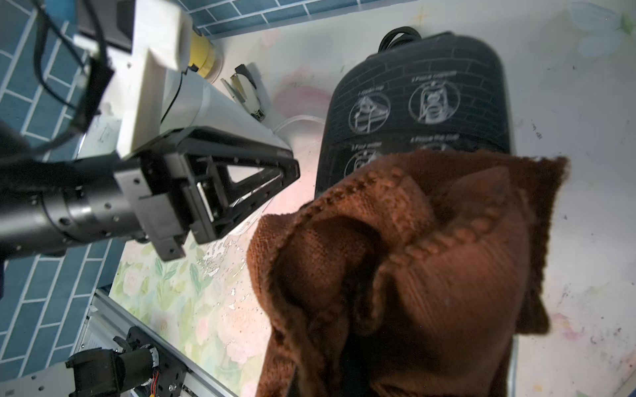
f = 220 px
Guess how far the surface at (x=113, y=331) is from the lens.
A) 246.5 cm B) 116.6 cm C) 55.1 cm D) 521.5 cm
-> C
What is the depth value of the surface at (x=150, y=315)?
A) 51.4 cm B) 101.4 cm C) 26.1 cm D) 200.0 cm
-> A
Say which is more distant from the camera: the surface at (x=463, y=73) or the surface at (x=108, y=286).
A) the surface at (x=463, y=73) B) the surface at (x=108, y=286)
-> B
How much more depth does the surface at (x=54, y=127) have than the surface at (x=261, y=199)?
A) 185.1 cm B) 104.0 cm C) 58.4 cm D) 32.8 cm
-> D
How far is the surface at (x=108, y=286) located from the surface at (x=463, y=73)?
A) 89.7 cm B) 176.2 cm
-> A
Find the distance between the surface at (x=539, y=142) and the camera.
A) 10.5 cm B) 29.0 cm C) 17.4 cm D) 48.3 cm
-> B
